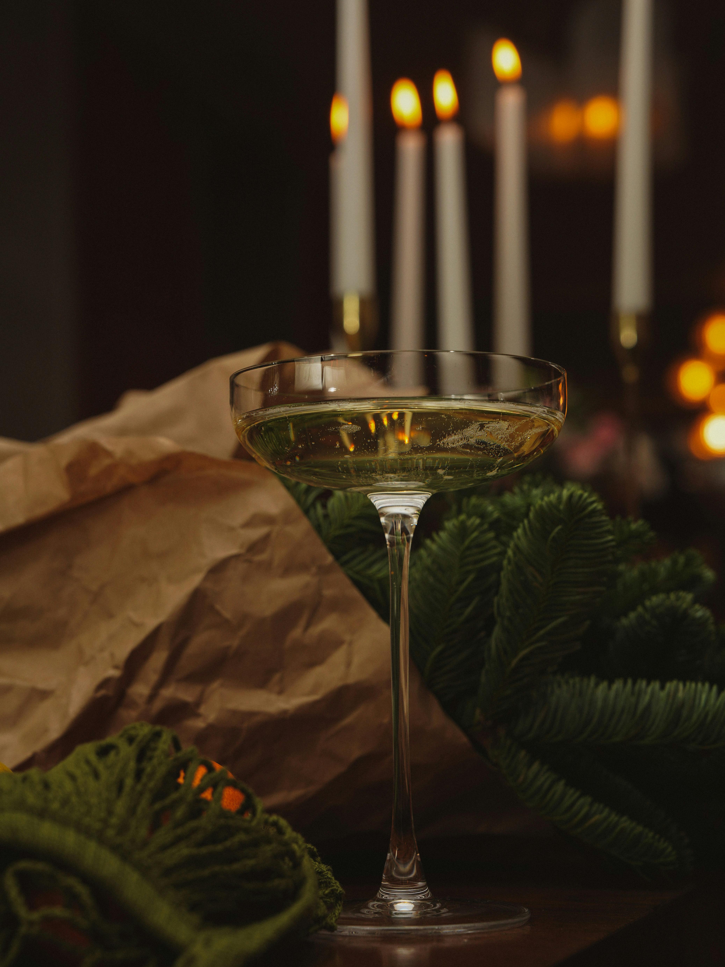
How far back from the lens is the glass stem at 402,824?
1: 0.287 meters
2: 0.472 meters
2
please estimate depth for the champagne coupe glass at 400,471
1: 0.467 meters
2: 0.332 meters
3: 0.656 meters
1
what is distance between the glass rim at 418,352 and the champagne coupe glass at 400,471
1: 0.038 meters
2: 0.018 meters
1
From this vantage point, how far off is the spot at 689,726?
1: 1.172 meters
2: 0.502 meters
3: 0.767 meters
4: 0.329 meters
2
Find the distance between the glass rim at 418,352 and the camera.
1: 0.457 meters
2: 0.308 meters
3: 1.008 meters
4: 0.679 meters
1
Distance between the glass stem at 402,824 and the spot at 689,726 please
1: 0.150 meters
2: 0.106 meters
2
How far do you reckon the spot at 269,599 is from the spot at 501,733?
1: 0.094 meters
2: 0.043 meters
1
